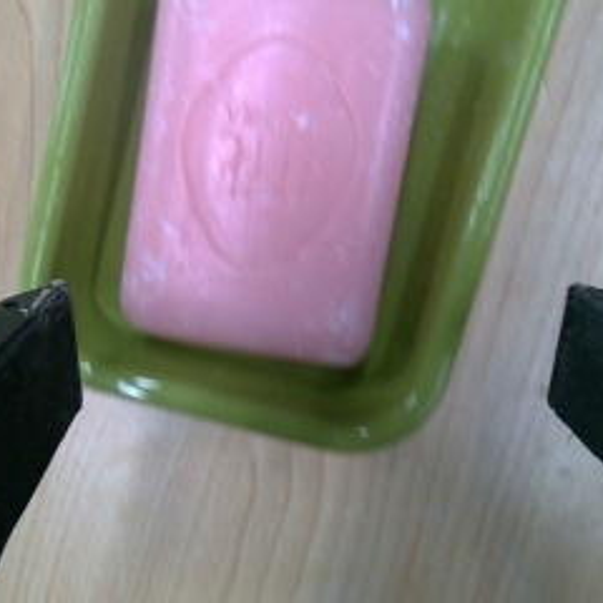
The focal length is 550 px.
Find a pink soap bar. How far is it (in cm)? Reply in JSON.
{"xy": [287, 76], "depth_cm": 9.7}
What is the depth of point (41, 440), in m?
0.082
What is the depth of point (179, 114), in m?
0.100
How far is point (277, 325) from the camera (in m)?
0.103
